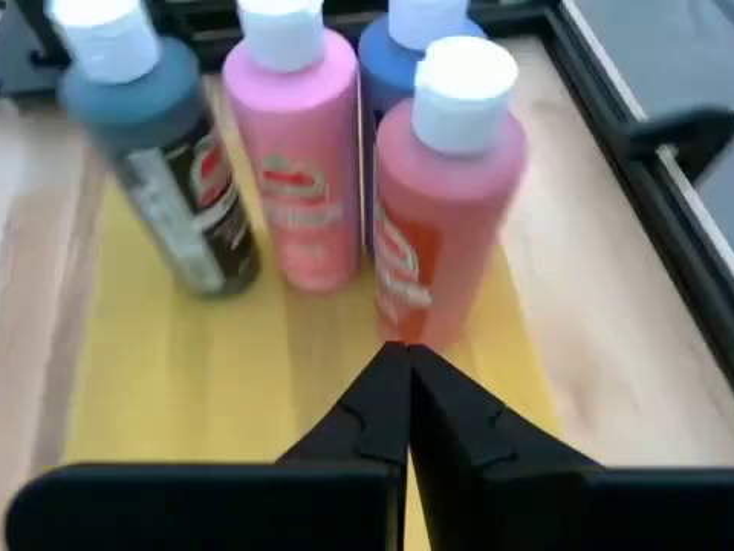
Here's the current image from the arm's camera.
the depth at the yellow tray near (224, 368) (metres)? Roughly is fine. In this image, the depth of the yellow tray near (224, 368) is roughly 0.27 m.
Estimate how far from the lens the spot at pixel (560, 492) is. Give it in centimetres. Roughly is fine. The spot at pixel (560, 492) has a depth from the camera of 4 cm.
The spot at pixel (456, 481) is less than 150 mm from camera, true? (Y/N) Y
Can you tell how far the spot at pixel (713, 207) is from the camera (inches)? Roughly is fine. Seen from the camera, the spot at pixel (713, 207) lies at a depth of 57 in.
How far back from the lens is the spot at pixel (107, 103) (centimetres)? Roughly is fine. The distance from the camera to the spot at pixel (107, 103) is 17 cm.
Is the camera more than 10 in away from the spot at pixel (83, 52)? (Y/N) N
